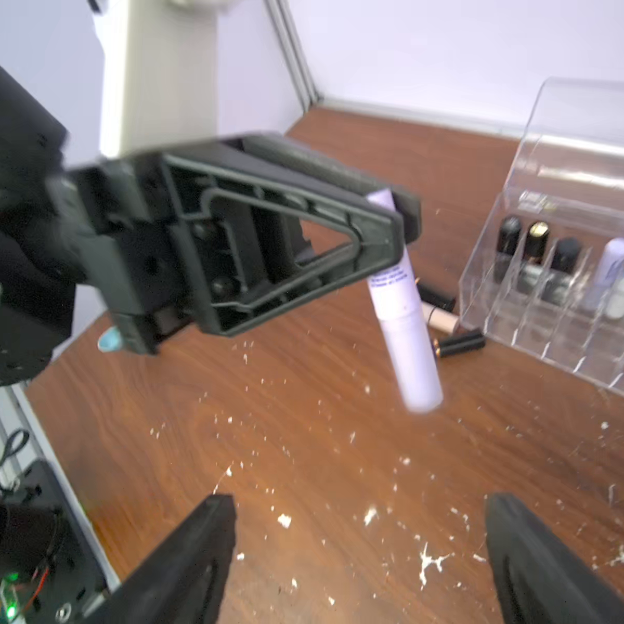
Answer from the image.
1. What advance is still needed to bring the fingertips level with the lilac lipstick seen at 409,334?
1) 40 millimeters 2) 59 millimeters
2) 59 millimeters
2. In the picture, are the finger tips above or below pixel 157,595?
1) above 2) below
1) above
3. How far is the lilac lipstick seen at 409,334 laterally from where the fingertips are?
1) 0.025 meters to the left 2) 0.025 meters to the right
2) 0.025 meters to the right
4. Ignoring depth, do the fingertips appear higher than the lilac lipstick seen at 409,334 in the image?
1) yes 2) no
2) no
